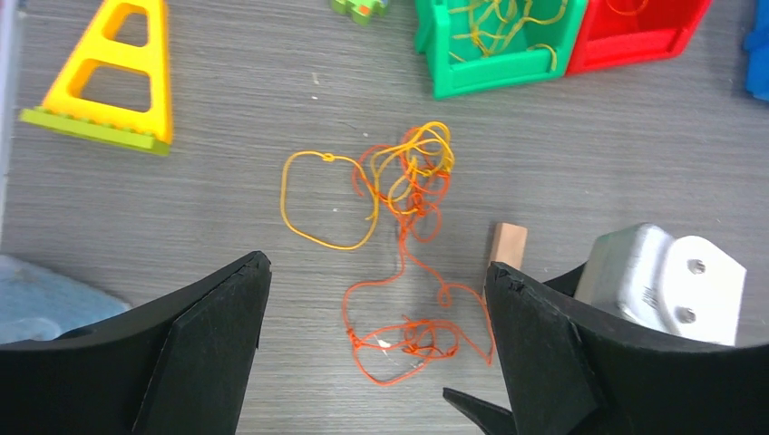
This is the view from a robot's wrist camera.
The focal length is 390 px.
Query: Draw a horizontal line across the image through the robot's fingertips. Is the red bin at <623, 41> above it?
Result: yep
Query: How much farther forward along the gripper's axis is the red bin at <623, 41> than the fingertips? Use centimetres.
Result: approx. 25.3 cm
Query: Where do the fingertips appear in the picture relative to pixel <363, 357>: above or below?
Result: above
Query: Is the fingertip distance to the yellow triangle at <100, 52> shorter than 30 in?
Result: yep
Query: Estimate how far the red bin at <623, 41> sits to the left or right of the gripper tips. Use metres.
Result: 0.212 m right
